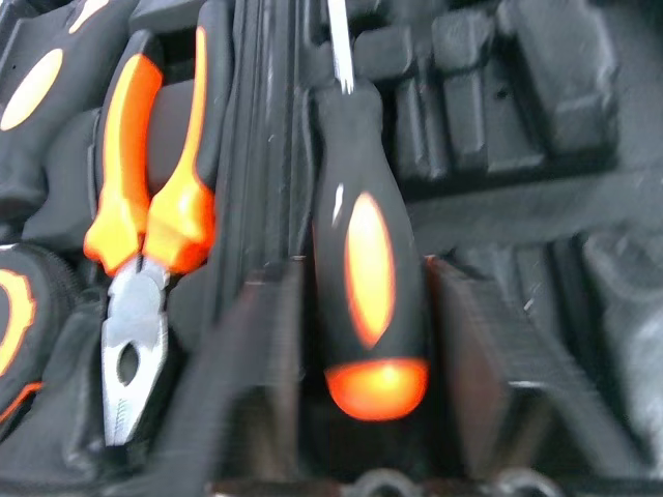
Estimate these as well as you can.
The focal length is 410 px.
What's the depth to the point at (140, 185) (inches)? ~5.0 inches
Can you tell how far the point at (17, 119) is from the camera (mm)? ~145 millimeters
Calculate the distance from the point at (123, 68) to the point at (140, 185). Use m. ~0.051 meters
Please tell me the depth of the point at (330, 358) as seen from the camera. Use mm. ~79 millimeters
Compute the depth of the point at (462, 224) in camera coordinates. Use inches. ~4.2 inches
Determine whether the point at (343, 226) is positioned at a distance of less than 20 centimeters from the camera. Yes
